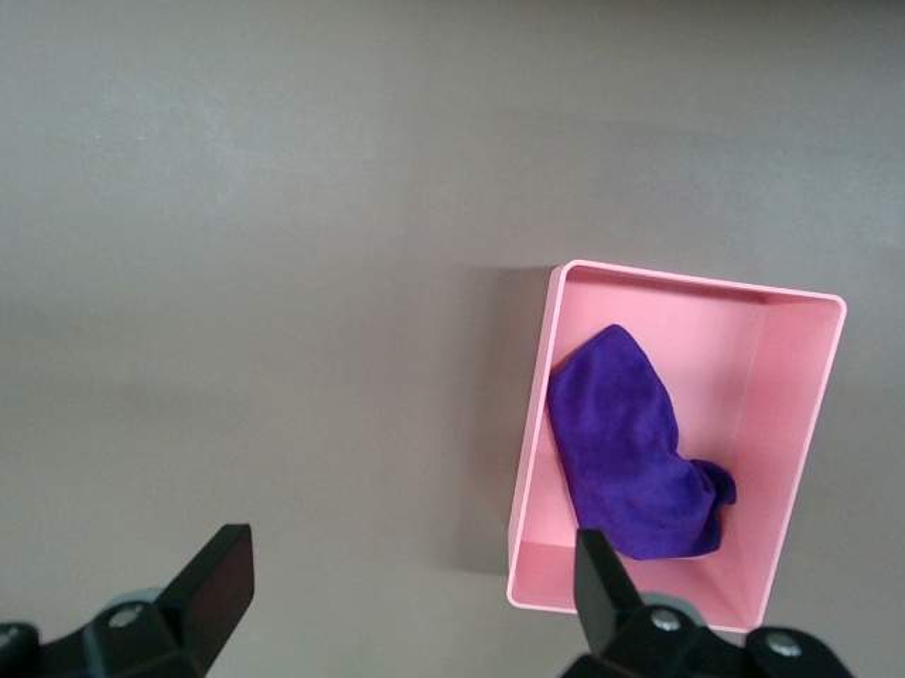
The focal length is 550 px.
For the pink bin near (740, 353) to be centred across the width of the image, it must move to the left.
The pink bin near (740, 353) is the target; the vertical direction the cloth near (655, 500) needs to travel in the image is up.
To bring the cloth near (655, 500) to the horizontal middle of the image, push it to the left.
